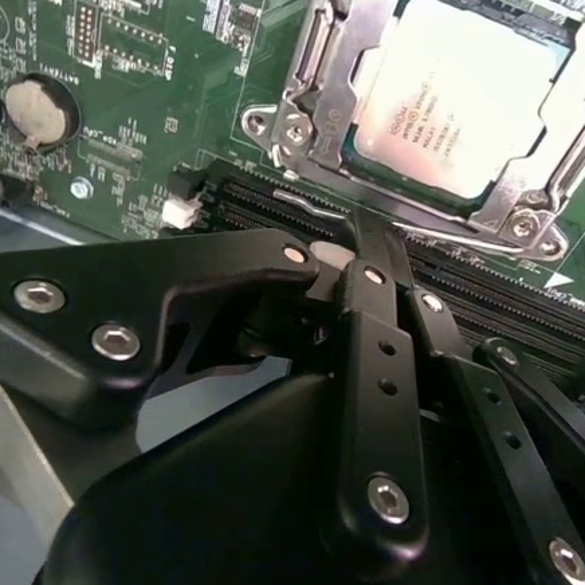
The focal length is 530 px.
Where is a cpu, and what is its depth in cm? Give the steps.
Pixel: (454, 90)
Opposite edges: (419, 183), (492, 20)
Size in the image = sqrt((492 - 419)^2 + (183 - 20)^2) = 179 px
Actual size: about 4.4 cm
Depth = focal length * actual size / size in the image = 530 * 4.4 / 179 = 13.0 cm
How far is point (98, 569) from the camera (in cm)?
5.1
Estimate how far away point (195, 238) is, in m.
0.10
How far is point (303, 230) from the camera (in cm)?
16.8
